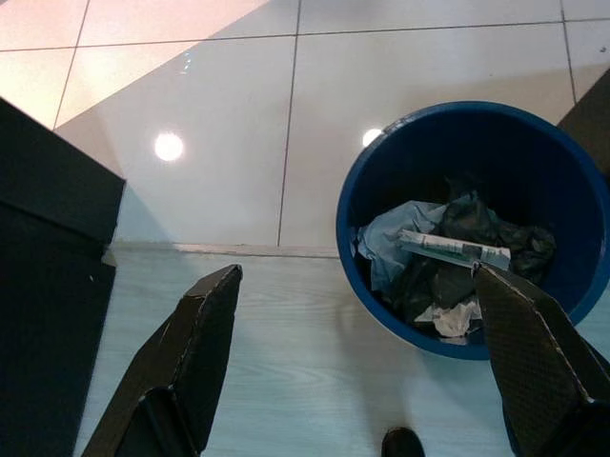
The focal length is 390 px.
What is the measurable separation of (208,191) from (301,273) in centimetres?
26.5

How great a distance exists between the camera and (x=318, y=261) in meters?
0.726

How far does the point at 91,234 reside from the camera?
0.722 m

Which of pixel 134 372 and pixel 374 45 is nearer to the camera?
pixel 134 372

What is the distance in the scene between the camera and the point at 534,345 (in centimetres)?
7.8

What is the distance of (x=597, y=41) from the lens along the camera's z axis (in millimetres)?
784

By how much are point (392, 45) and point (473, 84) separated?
7.64 inches

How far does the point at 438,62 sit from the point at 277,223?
48.4 centimetres

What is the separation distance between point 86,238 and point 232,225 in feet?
0.894

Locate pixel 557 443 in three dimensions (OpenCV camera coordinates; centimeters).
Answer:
(4.5, 4.0, 7.1)

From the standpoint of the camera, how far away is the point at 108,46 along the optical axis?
0.931 meters

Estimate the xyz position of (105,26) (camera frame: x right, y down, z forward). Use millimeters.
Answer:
(-521, -508, 951)

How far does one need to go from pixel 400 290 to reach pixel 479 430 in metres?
0.279

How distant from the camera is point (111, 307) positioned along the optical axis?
76.3 cm

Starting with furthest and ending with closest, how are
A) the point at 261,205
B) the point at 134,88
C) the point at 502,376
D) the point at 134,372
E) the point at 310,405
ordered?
the point at 134,88, the point at 261,205, the point at 310,405, the point at 502,376, the point at 134,372

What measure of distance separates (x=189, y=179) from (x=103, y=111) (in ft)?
0.952

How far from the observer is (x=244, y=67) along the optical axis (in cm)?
86.6

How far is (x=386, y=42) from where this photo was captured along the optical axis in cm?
84.0

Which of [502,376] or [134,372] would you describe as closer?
[134,372]

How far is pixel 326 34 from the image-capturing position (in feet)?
2.833

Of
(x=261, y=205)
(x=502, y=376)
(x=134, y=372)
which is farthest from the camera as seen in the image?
(x=261, y=205)

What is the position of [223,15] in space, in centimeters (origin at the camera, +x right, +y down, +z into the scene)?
(-21.4, -51.1, 91.4)

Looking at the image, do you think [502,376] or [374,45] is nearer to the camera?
[502,376]
